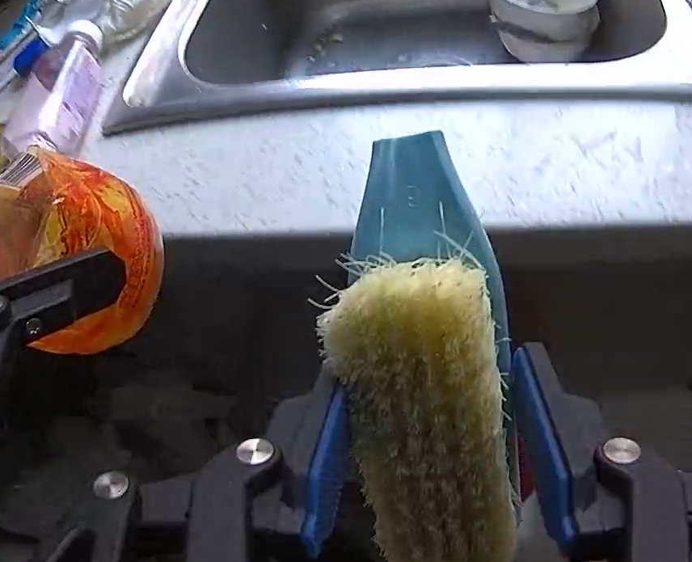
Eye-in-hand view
From the camera, how far is pixel (187, 202)? Tell me briefly. Approximately 29.1 centimeters.
the depth at pixel (344, 399)? Tell me briefly. Estimated at 10.3 centimeters.
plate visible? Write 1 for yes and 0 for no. 0
Between pixel (318, 22) and the teal-backed yellow-bristled scrub brush @ (423, 407), which is at greater depth? Answer in a sentence. Pixel (318, 22) is farther.
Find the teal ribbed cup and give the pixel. I can't answer that: there isn't a teal ribbed cup in the photo.
